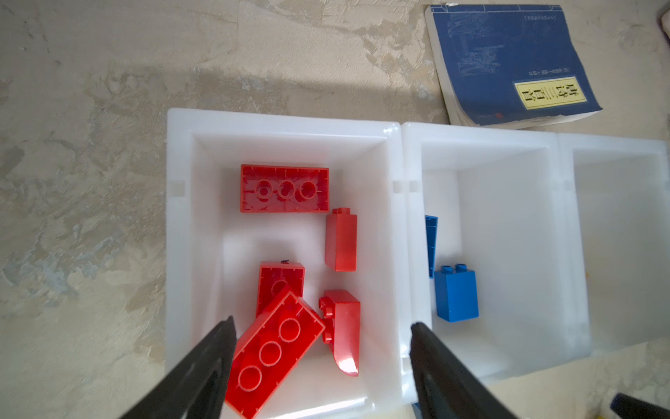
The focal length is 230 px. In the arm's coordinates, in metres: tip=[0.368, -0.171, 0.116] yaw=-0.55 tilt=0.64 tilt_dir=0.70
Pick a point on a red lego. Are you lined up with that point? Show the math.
Red lego: pixel (275, 189)
Where the gripper would land if lowered vertically: (301, 302)
Offset right in the picture ≈ -0.017 m
Offset up in the picture ≈ 0.069 m
Picture right, in the arm's axes = (cos(yaw), sin(yaw)) = (cos(-0.55), sin(-0.55)) = (0.853, -0.523)
Picture up, in the arm's axes = (-sin(yaw), cos(yaw)) = (0.523, 0.853)
Move = offset right · picture right + offset up · picture up = -0.017 · (0.853, -0.523) + 0.069 · (0.523, 0.853) = (0.022, 0.068) m
Target = tip + move = (0.368, -0.171) + (0.022, 0.068) = (0.390, -0.103) m
Length of the move = √(0.022² + 0.068²) = 0.071 m
Lined up (within 0.02 m)? 0.071 ≥ 0.02, so no
